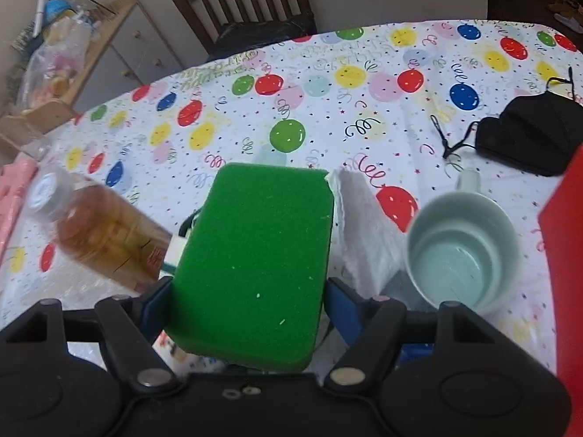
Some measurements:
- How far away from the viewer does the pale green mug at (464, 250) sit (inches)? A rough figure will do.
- About 9in.
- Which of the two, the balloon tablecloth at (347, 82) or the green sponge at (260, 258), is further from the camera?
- The balloon tablecloth.
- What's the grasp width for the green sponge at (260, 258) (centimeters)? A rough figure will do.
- About 6cm.
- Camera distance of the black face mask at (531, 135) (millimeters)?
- About 235mm.
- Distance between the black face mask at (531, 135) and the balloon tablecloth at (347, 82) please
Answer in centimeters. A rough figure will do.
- About 23cm.
